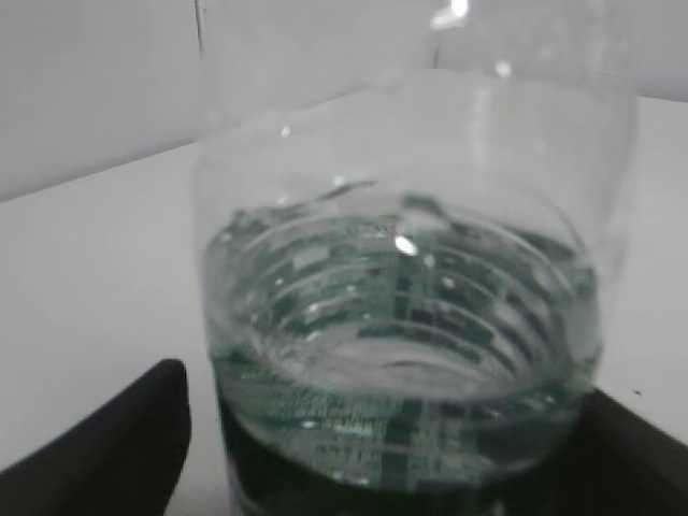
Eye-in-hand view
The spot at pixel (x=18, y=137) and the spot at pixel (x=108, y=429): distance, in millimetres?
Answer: 283 mm
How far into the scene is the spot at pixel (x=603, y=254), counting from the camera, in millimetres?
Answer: 275 mm
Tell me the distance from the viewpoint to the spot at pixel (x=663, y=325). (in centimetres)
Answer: 22.0 cm
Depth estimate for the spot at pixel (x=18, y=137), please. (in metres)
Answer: 0.304 m
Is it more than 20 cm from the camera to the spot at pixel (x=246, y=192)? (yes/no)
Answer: yes
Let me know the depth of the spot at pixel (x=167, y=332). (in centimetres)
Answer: 20.4 cm
